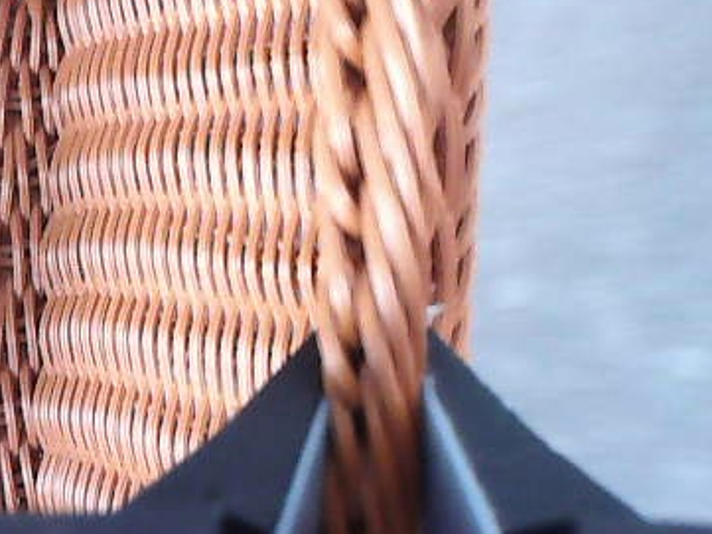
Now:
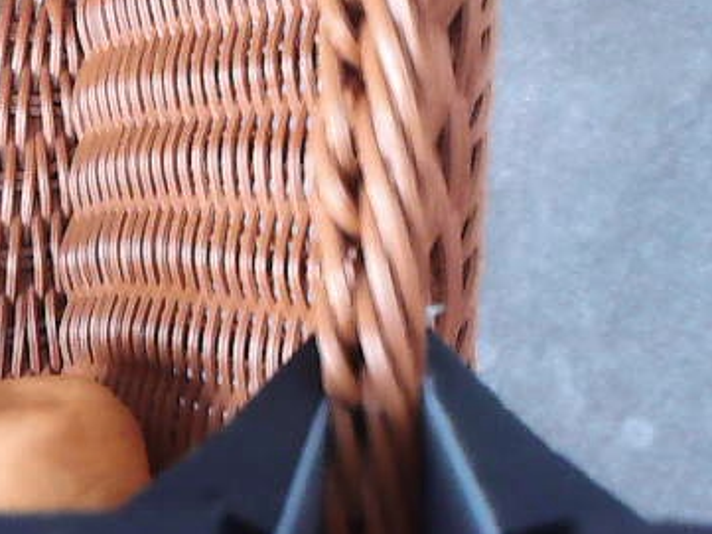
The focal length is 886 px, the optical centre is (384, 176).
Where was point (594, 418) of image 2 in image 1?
[644, 350]
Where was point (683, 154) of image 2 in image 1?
out of view
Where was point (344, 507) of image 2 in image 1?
on the gripper
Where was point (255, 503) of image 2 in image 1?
on the gripper
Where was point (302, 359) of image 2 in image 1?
on the gripper
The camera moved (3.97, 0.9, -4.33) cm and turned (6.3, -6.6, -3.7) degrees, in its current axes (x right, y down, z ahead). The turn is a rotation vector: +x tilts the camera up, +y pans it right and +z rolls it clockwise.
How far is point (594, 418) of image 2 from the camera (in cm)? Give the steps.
In image 1: (644, 350)
Lens distortion: small
With the camera's turn undone = (644, 350) rotated by (-6.3, 6.6, 3.7) degrees = (753, 485)
Disparity in x = 753 − 594 = 159 px
Pixels from centre = 753 − 384 = 369 px
Depth = (focal length × move right − pixels from centre × move ahead) / disparity = (886 × 3.97 − 369 × (-4.33)) / 159 = (3517.42 − (-1597.77)) / 159 = 5115.19 / 159 = 32.2 cm
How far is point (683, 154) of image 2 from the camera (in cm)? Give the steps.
In image 1: out of view, so can't triangulate
Depth by eye ≈ 33.6 cm
